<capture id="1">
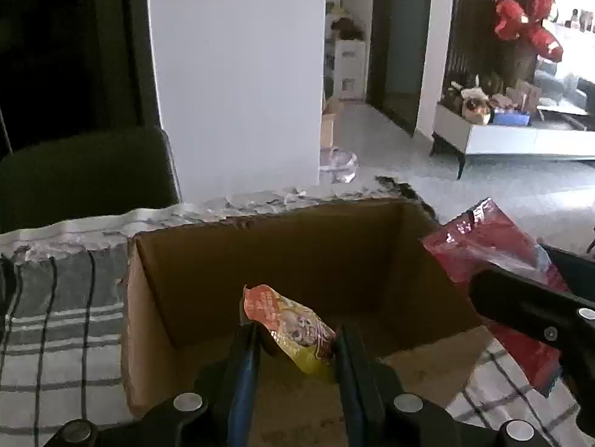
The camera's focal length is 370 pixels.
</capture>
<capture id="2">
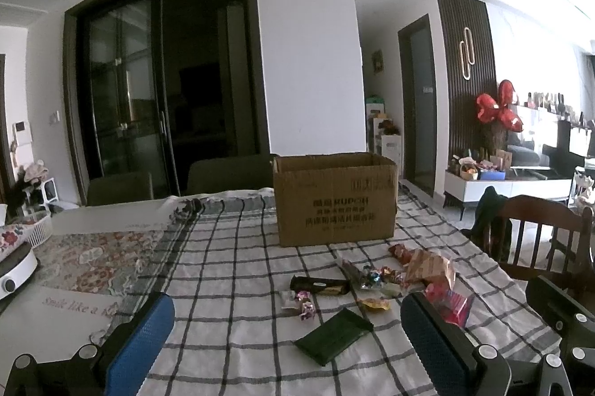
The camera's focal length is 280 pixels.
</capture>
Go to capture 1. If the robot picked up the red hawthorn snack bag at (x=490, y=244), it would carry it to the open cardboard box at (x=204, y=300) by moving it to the left in the frame.
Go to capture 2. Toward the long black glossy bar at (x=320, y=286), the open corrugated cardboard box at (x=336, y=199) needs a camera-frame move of 1.6 in left, 5.2 in down and 4.0 in back.
